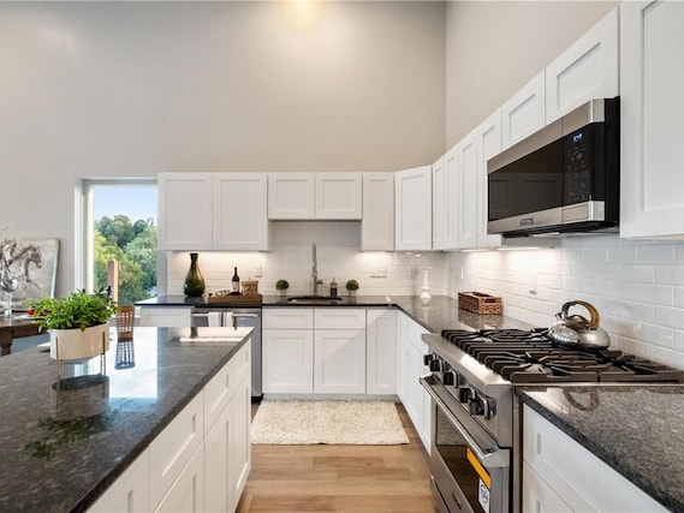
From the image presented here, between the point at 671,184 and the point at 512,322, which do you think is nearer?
the point at 671,184

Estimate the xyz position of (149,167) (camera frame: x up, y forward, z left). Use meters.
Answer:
(0.96, 4.12, 2.09)

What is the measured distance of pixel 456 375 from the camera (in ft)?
5.60

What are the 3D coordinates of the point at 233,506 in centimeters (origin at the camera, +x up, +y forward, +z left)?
(-120, 185, 52)

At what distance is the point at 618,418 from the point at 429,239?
244 cm

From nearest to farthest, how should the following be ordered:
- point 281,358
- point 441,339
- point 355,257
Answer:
point 441,339
point 281,358
point 355,257

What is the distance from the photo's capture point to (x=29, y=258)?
3.97 m

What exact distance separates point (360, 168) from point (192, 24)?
7.86ft

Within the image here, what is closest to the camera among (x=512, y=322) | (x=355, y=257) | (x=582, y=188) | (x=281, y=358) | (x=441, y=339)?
(x=582, y=188)

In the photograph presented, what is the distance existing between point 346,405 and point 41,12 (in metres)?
5.20

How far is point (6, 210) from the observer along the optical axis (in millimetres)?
4020

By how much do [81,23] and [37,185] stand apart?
5.96 feet

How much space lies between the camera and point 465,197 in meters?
2.66

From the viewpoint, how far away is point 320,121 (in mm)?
4205

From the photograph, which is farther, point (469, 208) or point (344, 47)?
point (344, 47)

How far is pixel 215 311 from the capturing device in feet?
11.3

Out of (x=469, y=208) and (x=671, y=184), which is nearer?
(x=671, y=184)

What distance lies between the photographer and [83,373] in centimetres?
133

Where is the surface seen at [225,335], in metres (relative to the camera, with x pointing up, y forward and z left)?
(-0.42, 2.02, 0.62)

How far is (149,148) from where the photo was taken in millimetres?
4117

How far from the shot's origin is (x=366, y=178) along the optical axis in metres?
3.84

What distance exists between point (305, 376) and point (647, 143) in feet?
9.84

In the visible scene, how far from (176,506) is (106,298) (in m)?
0.73
